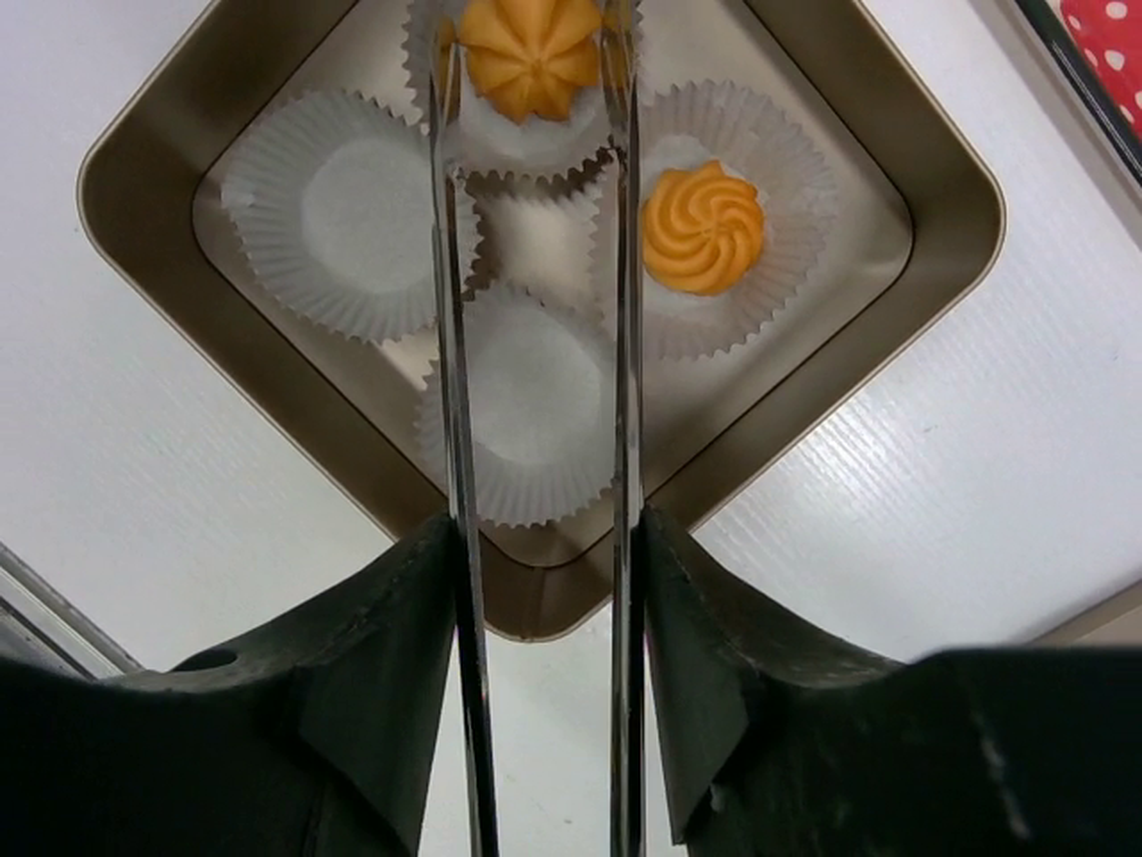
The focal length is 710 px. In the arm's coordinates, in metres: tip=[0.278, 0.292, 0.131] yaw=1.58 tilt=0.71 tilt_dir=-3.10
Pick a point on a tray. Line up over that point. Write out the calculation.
Tray: at (914, 245)
Spot straight below the gripper: (567, 441)
Gap right in the image ≈ 0.116 m
Gap up in the image ≈ 0.065 m
Image right, in the arm's axes = (cos(yaw), sin(yaw)) = (cos(1.58), sin(1.58)) = (-0.009, 1.000)
Image up, in the arm's axes = (-sin(yaw), cos(yaw)) = (-1.000, -0.009)
Move = gap right * image right + gap up * image up = 0.116 * (-0.009, 1.000) + 0.065 * (-1.000, -0.009) = (-0.066, 0.115) m
Target = tip + move = (0.278, 0.292) + (-0.066, 0.115) = (0.212, 0.407) m
Distance to move = sqrt((-0.066)^2 + 0.115^2) = 0.133 m
Lined up to begin with (within 0.02 m)? 0.133 >= 0.02, so no
